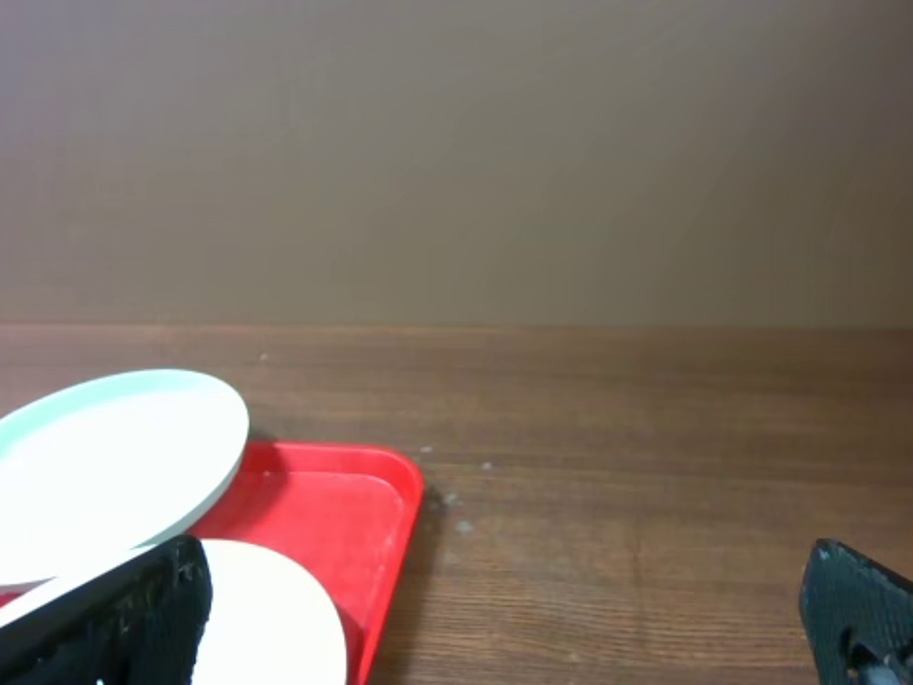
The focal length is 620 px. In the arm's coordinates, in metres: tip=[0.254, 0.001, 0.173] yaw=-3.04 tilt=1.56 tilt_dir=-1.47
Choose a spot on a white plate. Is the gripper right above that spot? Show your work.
White plate: pixel (99, 469)
Where the gripper would land: below the picture
Error right in the picture ≈ -0.274 m
Error up in the picture ≈ 0.258 m
Picture right, in the arm's axes = (cos(yaw), sin(yaw)) = (cos(-3.04), sin(-3.04)) = (-0.995, -0.101)
Picture up, in the arm's axes = (-sin(yaw), cos(yaw)) = (0.101, -0.995)
Move = error right × picture right + error up × picture up = -0.274 × (-0.995, -0.101) + 0.258 × (0.101, -0.995) = (0.299, -0.229) m
New position = tip + move = (0.254, 0.001) + (0.299, -0.229) = (0.553, -0.228) m
Distance to move = √(0.299² + (-0.229)²) = 0.377 m
Lined up (within 0.02 m)? 0.377 ≥ 0.02, so no
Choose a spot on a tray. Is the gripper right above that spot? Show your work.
Tray: pixel (318, 503)
Where the gripper would land: below the picture
Error right in the picture ≈ -0.122 m
Error up in the picture ≈ 0.236 m
Picture right, in the arm's axes = (cos(yaw), sin(yaw)) = (cos(-3.04), sin(-3.04)) = (-0.995, -0.101)
Picture up, in the arm's axes = (-sin(yaw), cos(yaw)) = (0.101, -0.995)
Move = error right × picture right + error up × picture up = -0.122 × (-0.995, -0.101) + 0.236 × (0.101, -0.995) = (0.145, -0.222) m
New position = tip + move = (0.254, 0.001) + (0.145, -0.222) = (0.399, -0.221) m
Distance to move = √(0.145² + (-0.222)²) = 0.265 m
Lined up (within 0.02 m)? 0.265 ≥ 0.02, so no
